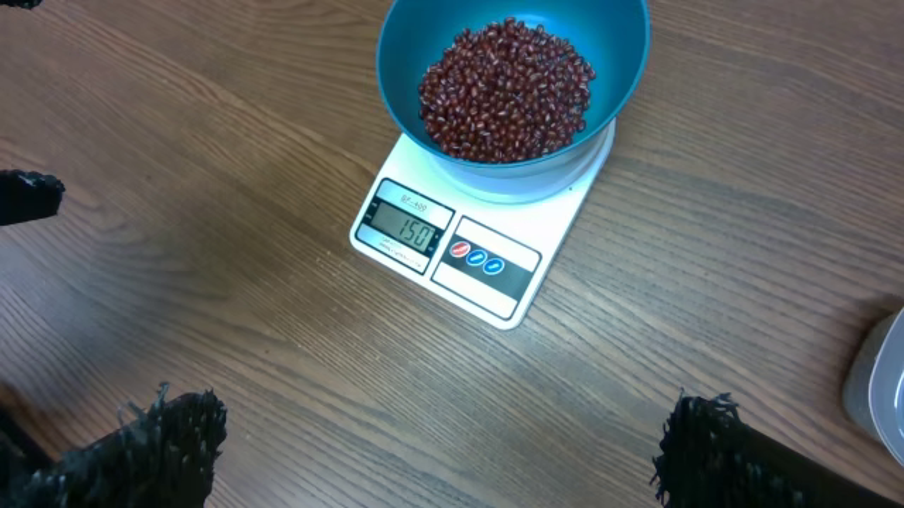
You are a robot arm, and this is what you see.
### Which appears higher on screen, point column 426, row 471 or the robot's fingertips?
the robot's fingertips

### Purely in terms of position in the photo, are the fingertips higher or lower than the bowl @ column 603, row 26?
lower

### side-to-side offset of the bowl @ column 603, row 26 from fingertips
right by 103 millimeters

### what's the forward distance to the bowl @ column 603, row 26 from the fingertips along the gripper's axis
271 millimeters

